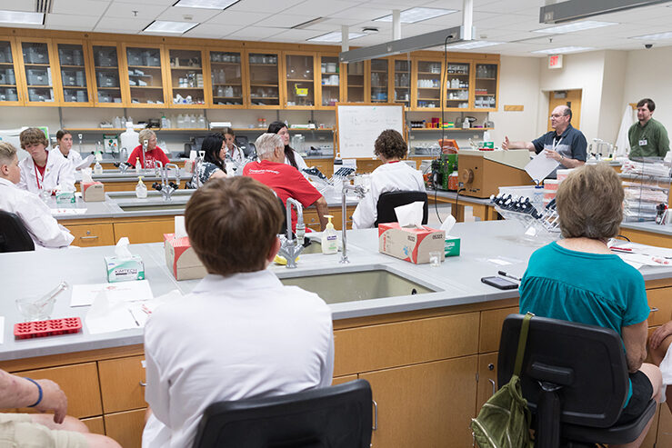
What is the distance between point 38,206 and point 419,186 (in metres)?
2.41

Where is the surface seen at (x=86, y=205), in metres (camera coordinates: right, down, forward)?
(-1.93, -0.14, 3.99)

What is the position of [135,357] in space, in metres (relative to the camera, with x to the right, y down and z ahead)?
(-0.57, 0.38, 1.48)

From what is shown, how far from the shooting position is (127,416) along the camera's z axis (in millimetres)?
1508

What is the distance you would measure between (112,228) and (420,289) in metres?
2.61

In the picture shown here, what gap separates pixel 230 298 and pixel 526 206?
1967 millimetres

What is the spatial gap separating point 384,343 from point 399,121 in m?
6.49

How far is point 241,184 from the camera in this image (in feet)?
3.47

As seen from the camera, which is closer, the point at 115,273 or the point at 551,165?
the point at 115,273

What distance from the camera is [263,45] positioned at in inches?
319

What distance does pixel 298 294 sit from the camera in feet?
3.59

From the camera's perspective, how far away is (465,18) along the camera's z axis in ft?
14.2

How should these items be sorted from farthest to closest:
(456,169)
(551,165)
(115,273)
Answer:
(456,169) > (551,165) > (115,273)

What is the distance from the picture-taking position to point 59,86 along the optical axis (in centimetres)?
721

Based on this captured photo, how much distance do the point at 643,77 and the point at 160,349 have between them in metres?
10.4

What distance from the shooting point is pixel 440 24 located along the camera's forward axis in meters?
6.79

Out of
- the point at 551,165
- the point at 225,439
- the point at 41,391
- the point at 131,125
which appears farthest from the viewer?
the point at 131,125

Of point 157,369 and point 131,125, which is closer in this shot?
point 157,369

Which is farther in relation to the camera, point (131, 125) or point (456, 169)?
point (131, 125)

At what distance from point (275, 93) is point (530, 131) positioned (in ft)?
18.1

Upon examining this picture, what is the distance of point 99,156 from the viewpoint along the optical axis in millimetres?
7363

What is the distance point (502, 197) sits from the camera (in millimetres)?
2686

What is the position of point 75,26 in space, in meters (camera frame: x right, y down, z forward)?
(-3.40, -2.58, 6.75)
